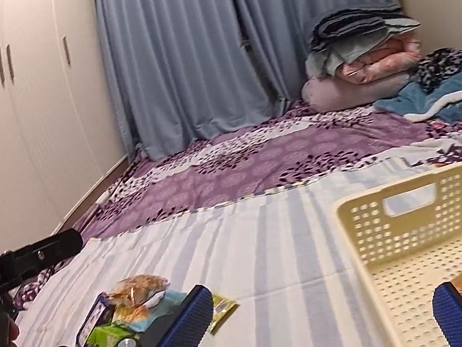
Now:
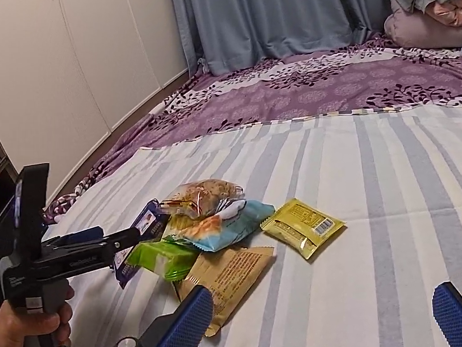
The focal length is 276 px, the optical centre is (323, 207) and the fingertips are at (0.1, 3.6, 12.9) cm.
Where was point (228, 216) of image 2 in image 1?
[152, 305]
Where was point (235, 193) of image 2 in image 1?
[161, 284]
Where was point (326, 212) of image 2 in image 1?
[224, 295]
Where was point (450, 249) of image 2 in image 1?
[315, 313]
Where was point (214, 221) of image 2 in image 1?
[142, 309]
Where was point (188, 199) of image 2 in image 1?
[125, 292]
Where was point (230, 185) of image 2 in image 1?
[157, 278]
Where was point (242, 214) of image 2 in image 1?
[163, 302]
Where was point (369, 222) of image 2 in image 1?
[255, 299]
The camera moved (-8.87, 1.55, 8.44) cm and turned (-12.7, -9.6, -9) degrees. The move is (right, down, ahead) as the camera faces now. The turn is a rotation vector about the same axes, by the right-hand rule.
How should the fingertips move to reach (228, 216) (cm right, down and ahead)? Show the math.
Match in image 1: (152, 305)
Lens distortion: too large to triangulate
Estimated depth: about 26.1 cm
Right of the camera: about -9.4 cm
Down from the camera: about 0.9 cm
Offset = (right, down, depth) - fingertips = (-9.4, 0.9, 26.1) - (0.1, 3.6, 12.9) = (-9.5, -2.7, 13.2) cm
Between the fingers? no
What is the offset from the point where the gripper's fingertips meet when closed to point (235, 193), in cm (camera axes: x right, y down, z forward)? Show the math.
Match in image 1: (161, 284)
Lens distortion: too large to triangulate
Estimated depth: about 34.2 cm
Right of the camera: about -11.4 cm
Down from the camera: about -1.8 cm
Offset = (right, down, depth) - fingertips = (-11.4, -1.8, 34.2) - (0.1, 3.6, 12.9) = (-11.5, -5.4, 21.3) cm
Between the fingers? no
